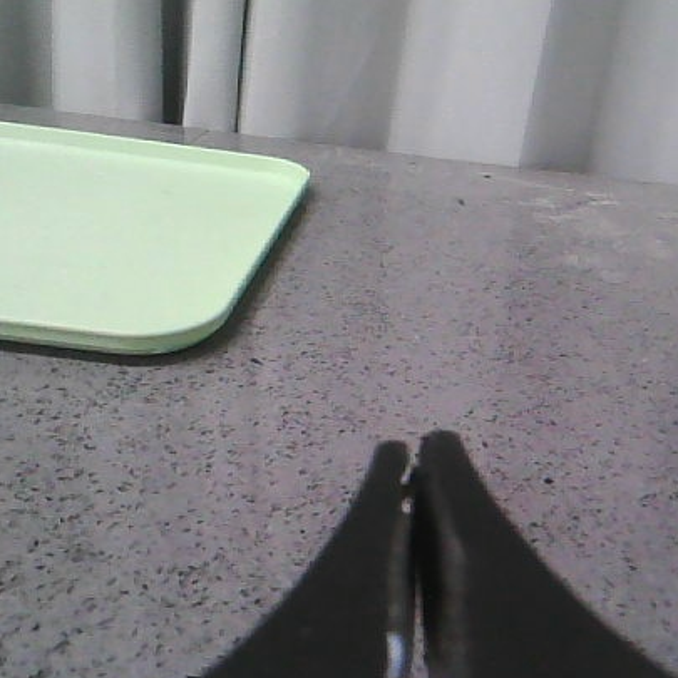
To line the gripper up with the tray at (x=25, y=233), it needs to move 19.9 cm left.
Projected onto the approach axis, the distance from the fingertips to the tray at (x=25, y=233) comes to 29.9 cm.
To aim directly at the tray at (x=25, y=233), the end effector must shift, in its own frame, down.
